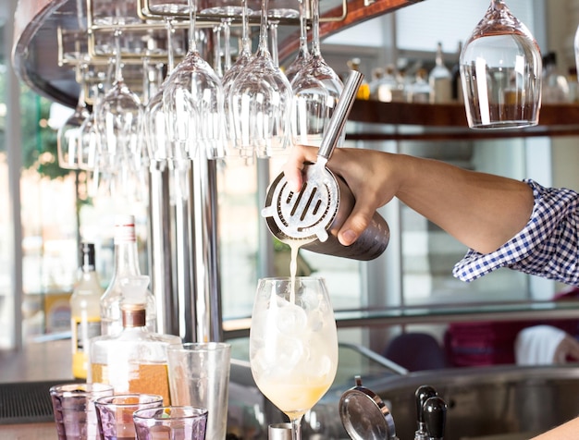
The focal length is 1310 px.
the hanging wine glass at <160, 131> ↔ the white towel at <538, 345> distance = 2.4 meters.
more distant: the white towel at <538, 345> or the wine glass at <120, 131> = The white towel.
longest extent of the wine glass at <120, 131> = 0.2 meters.
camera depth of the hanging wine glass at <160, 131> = 1.5 meters.
